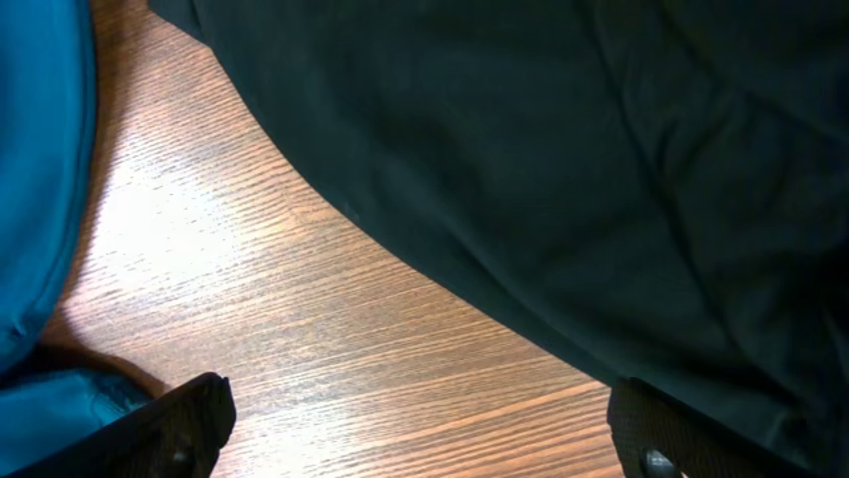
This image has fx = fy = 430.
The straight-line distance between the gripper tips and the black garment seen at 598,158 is 149 millimeters.
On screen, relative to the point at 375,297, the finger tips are lower.
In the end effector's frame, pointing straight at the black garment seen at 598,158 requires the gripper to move up.
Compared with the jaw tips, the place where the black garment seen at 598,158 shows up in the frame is higher.
